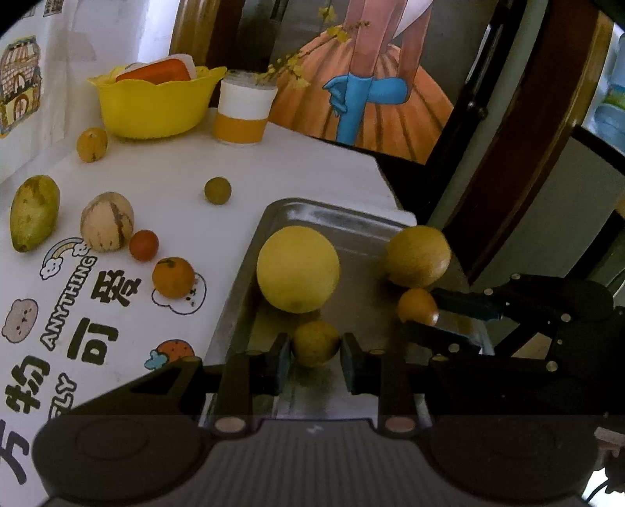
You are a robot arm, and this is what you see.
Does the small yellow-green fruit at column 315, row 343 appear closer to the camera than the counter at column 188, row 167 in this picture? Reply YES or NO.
YES.
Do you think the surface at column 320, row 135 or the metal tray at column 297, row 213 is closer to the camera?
The metal tray at column 297, row 213.
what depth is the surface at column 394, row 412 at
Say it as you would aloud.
Seven centimetres.
